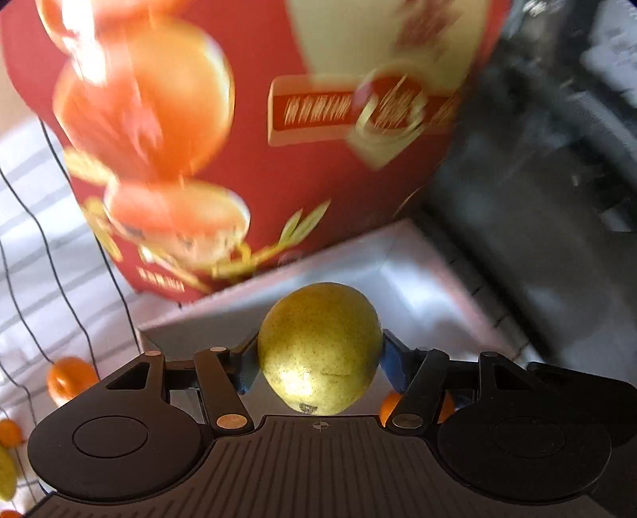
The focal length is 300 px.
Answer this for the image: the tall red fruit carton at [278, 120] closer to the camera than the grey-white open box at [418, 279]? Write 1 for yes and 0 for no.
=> 1
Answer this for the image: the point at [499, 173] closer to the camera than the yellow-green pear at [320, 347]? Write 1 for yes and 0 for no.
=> 0
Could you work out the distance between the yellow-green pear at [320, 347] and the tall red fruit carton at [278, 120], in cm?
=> Approx. 8.6 cm
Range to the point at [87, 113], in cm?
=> Approx. 7.3 cm
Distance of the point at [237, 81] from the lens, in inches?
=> Approx. 3.3 in
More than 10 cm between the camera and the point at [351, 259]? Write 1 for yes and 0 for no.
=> 1
